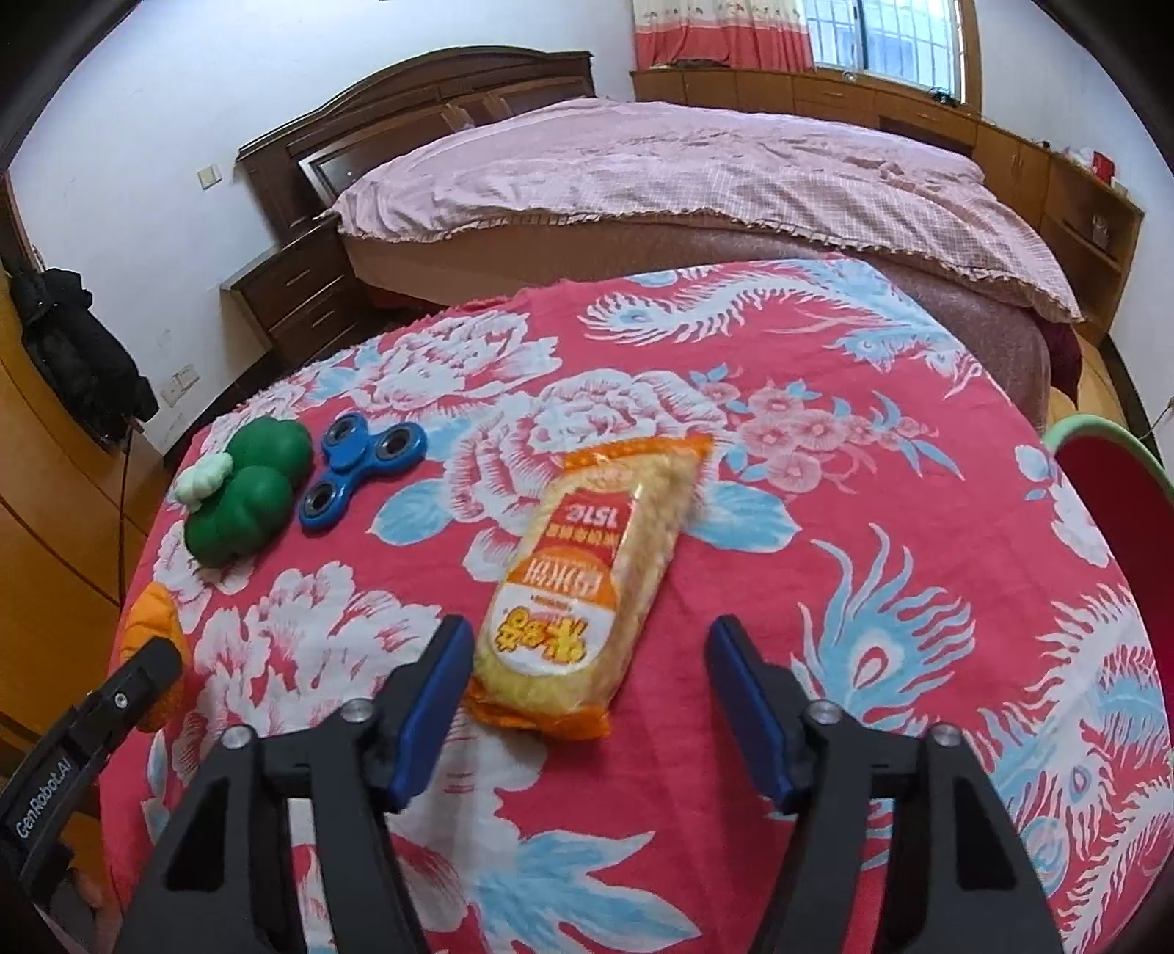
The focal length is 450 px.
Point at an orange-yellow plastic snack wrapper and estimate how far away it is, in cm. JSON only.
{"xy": [572, 601], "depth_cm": 11.6}
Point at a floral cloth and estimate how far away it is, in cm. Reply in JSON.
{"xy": [890, 531], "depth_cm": 13.2}
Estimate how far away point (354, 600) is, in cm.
15.4
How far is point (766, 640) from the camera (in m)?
0.121
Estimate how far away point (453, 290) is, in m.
1.049
